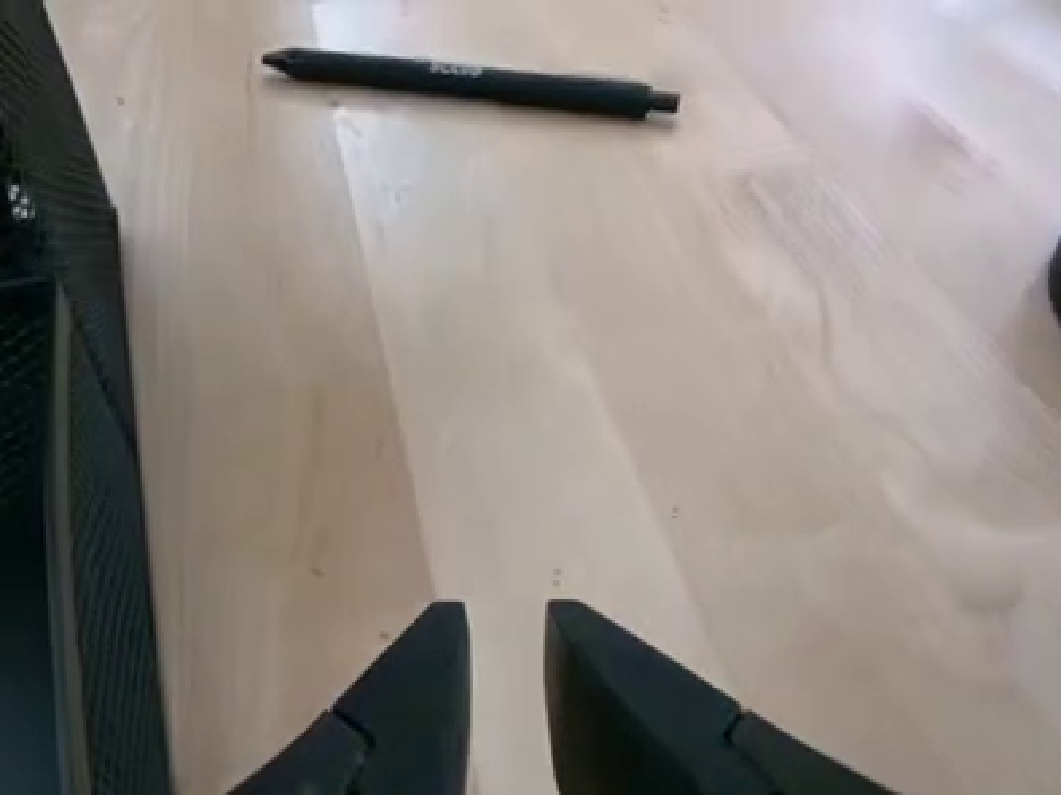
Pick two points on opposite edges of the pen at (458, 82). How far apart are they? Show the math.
True size ≈ 14.8 cm
Endpoints: (261, 63), (678, 105)
Apparent size = √((678 - 261)² + (105 - 63)²) = 419 px
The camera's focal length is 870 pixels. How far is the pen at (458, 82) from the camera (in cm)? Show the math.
Distance = focal length × true size / apparent size = 870 × 14.8 / 419 = 30.7 cm
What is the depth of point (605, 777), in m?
0.078
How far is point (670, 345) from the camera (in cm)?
20.8
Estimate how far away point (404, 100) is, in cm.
29.5
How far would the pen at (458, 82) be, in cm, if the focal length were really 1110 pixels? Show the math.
Distance = focal length × true size / apparent size = 1110 × 14.8 / 419 = 39.2 cm
